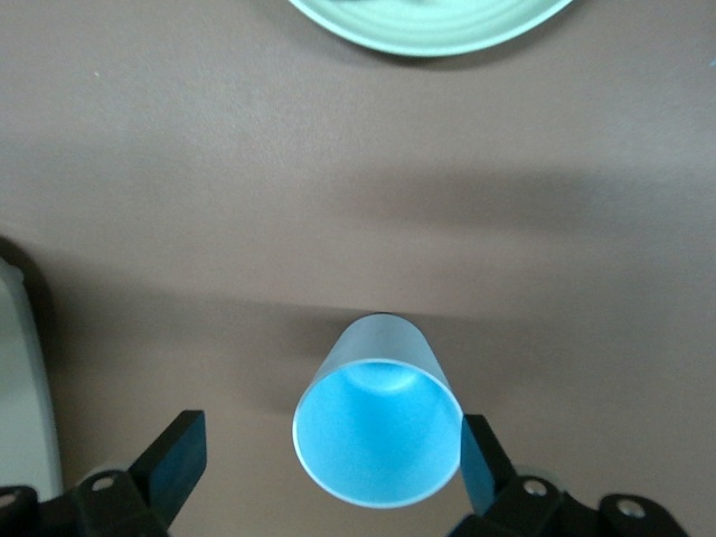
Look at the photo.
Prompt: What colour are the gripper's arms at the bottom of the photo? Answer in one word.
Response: Black

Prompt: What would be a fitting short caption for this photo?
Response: Blue cup near a robot gripper

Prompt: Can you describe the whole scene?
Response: A blue cup sits on a plain greyish-brown surface, with its open end facing the camera and a black gripper finger on either side of it. Part of a pale green round dish shows at the top edge, and a whitish object is partly visible at the left edge. Soft shadows fall across the surface.

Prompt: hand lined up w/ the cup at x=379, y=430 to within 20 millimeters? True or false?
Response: False.

